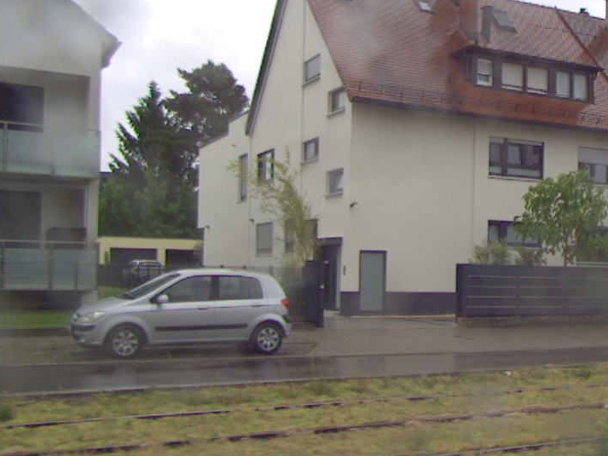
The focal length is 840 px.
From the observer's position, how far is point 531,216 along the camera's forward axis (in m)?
24.5

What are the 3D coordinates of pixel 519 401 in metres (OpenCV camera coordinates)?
(2.53, 1.96, 9.57)

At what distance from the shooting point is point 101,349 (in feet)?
49.8

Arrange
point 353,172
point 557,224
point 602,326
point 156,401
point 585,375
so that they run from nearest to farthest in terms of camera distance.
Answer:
point 156,401 → point 585,375 → point 602,326 → point 557,224 → point 353,172

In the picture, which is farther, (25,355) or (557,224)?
(557,224)

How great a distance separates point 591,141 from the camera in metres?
29.3

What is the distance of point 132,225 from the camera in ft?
203

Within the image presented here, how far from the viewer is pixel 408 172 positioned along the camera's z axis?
87.9 feet

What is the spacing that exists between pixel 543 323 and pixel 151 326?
1074 centimetres

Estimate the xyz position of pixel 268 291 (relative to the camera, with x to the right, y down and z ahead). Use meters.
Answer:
(-0.61, 1.13, 15.76)

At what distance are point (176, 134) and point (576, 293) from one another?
49546 millimetres

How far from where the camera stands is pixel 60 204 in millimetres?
24962

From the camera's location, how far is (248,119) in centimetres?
3581

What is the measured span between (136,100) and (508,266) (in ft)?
207

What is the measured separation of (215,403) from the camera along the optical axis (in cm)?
972

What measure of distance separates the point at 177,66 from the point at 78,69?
47.8m

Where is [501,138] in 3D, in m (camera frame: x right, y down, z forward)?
(6.74, -2.95, 28.06)

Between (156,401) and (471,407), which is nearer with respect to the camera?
(471,407)

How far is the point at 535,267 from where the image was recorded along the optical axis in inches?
904

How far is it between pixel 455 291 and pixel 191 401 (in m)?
13.6

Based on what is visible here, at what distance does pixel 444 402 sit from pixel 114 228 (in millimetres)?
54242

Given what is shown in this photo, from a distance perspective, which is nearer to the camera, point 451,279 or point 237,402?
point 237,402

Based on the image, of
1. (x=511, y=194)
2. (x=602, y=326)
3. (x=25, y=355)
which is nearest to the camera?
(x=25, y=355)
